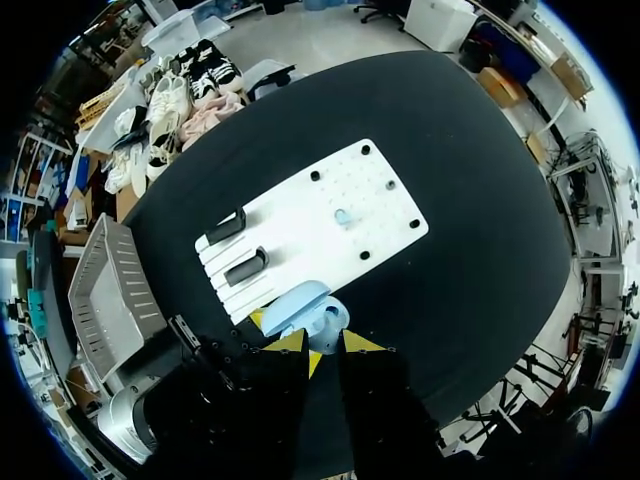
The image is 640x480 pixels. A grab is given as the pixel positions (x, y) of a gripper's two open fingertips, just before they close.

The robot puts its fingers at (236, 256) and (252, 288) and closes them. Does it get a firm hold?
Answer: Yes

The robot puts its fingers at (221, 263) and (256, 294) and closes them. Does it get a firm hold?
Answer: Yes

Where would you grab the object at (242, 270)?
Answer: [[244, 253], [260, 281]]

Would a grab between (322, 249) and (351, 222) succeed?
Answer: No

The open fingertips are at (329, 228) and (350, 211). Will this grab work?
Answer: Yes

